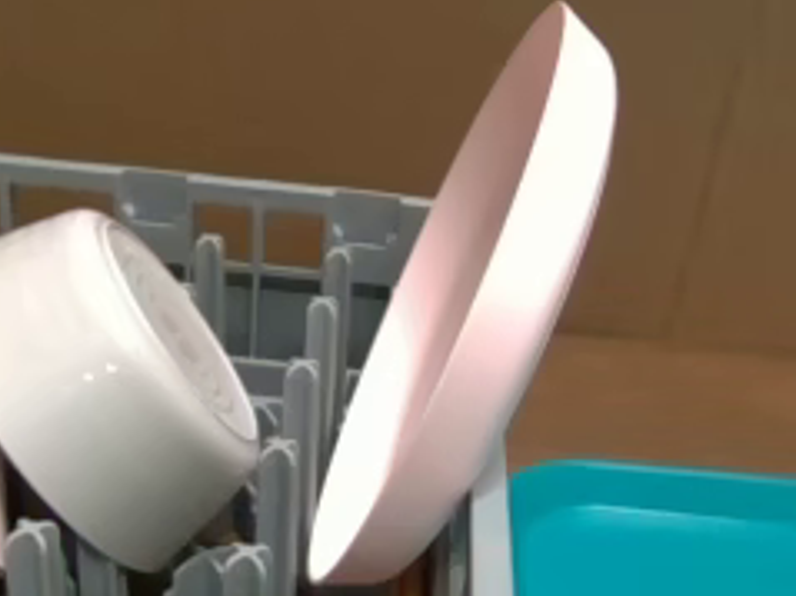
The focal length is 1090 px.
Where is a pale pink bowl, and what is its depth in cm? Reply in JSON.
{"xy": [561, 114], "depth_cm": 24.9}
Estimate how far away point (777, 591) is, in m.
0.415
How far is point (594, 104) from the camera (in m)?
0.253
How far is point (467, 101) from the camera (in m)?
0.553
